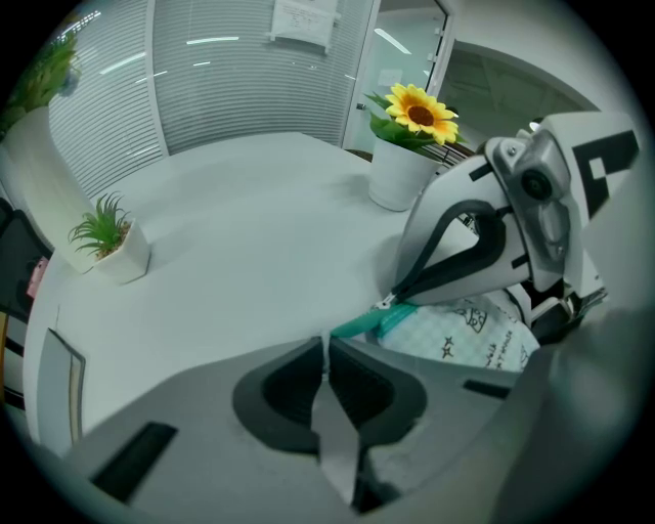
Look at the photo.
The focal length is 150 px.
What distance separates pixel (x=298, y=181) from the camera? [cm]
approx. 26 cm
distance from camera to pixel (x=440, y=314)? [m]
approx. 0.10 m
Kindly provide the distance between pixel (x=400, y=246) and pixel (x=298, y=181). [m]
approx. 0.23 m
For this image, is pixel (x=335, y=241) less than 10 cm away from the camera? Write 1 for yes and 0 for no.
0
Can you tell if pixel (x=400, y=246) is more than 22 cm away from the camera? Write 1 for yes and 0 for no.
0
